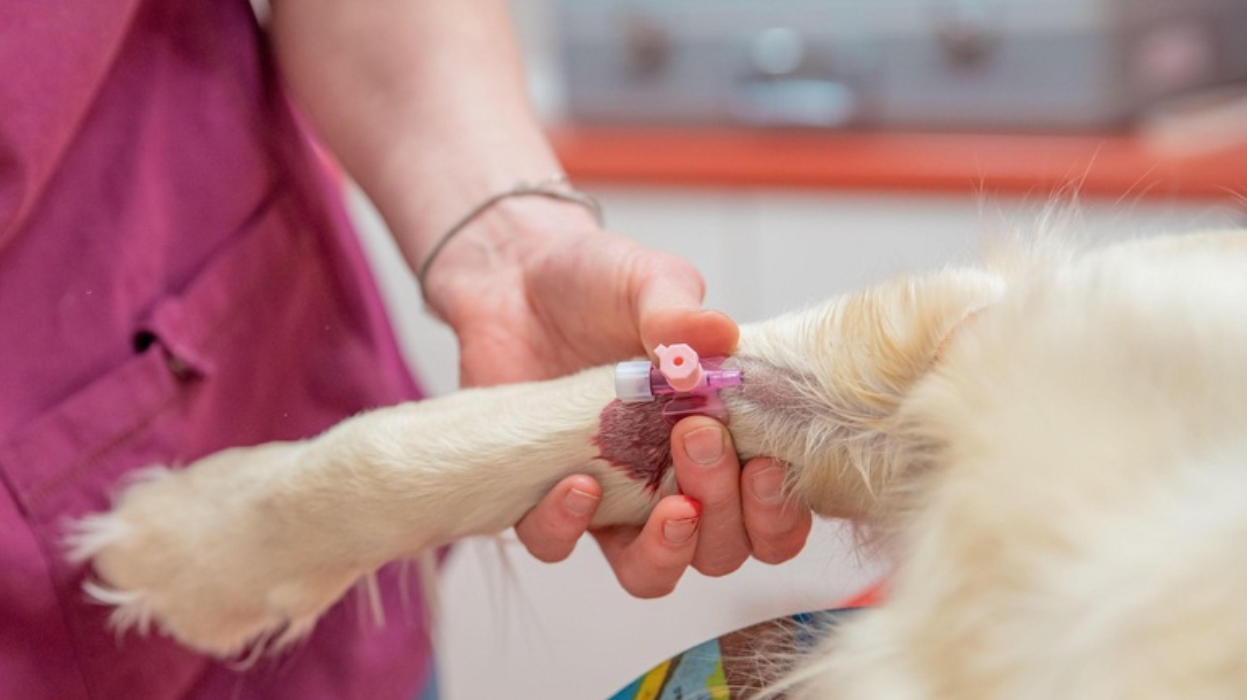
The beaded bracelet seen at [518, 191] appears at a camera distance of 78.2 centimeters.
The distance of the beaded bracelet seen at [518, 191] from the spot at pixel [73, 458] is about 18.6 centimeters.
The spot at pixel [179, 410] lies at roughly 71.7 centimeters from the camera.
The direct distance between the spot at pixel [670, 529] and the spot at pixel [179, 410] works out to 16.9 centimeters.
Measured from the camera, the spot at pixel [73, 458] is 68.8 centimeters away.
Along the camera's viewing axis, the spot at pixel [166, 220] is 73.2 centimeters out.
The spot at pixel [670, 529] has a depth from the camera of 64.8 centimeters.
